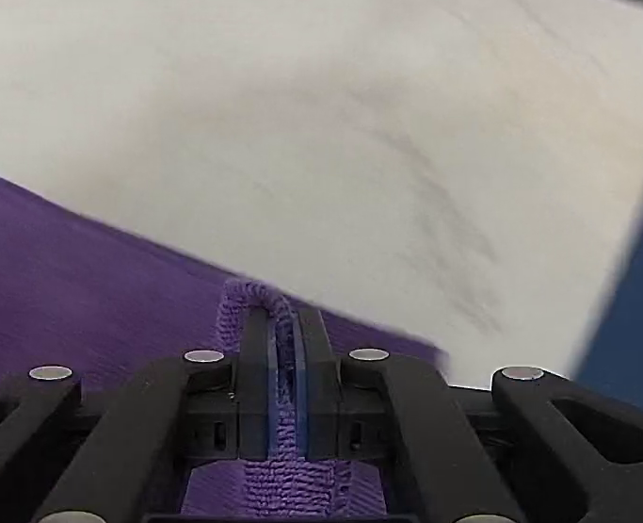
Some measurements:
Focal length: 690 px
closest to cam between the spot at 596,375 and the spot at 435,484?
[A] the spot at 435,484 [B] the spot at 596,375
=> A
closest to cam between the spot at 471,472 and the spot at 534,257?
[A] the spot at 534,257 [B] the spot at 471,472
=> B
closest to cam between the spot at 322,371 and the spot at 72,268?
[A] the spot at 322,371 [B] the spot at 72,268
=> A
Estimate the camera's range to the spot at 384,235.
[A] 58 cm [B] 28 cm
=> B
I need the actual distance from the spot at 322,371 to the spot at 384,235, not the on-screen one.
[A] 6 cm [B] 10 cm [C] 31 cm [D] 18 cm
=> D
